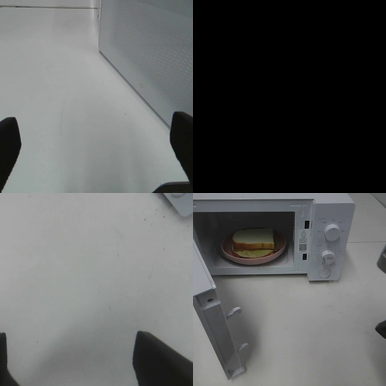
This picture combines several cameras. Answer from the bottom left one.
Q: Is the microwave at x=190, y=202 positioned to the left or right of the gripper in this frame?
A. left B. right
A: B.
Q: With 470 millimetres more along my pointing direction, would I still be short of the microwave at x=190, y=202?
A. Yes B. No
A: B.
